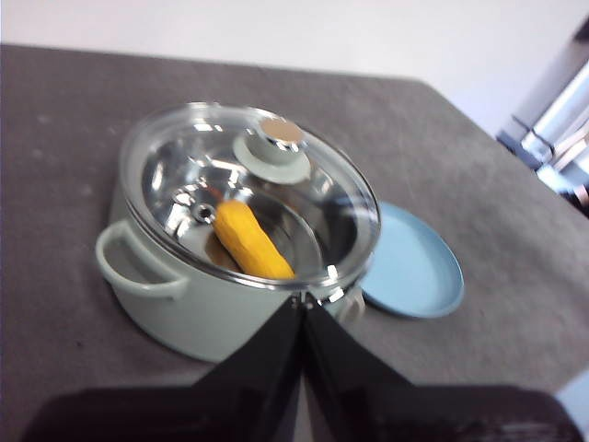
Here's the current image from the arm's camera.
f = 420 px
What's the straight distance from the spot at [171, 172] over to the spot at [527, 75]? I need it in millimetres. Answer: 1488 mm
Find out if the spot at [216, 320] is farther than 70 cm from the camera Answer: nope
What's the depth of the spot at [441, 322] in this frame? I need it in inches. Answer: 21 in
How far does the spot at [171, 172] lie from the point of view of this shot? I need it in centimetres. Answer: 39 cm
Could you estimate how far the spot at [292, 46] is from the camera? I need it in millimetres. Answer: 907 mm
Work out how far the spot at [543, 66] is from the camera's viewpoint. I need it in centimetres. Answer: 148 cm
